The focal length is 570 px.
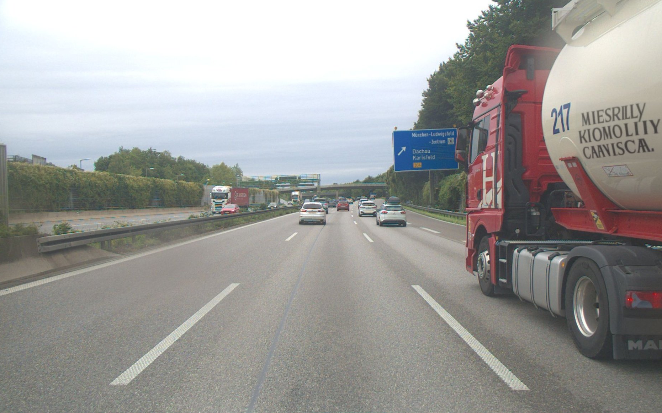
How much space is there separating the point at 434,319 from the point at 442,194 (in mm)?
60143

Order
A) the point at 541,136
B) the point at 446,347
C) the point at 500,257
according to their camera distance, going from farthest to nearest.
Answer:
the point at 500,257
the point at 541,136
the point at 446,347

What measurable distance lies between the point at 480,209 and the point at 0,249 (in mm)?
8650

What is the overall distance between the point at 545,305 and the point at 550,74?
316cm

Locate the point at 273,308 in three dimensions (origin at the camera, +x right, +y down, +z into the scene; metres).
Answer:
(-0.84, 1.43, 8.46)

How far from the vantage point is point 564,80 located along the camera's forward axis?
26.7ft

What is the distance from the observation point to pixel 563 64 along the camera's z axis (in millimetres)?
8165

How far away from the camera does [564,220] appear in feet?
26.1

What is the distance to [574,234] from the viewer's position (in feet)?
26.1

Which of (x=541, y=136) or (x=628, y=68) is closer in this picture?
(x=628, y=68)

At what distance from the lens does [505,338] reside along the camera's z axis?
6675mm

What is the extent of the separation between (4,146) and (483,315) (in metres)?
10.8

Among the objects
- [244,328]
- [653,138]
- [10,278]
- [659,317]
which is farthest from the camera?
[10,278]

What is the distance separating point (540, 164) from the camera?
8097 mm

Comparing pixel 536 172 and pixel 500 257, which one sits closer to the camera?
pixel 536 172

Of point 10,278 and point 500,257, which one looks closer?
point 500,257

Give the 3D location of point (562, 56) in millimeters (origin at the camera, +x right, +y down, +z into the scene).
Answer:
(3307, -2038, 8137)

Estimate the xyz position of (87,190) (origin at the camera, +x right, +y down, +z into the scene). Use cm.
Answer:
(-2607, -159, 6187)

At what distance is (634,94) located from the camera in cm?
503

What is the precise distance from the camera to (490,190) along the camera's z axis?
944cm

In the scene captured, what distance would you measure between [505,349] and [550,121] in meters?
3.49

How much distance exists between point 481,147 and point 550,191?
6.24ft

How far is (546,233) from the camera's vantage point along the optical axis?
7.97 m
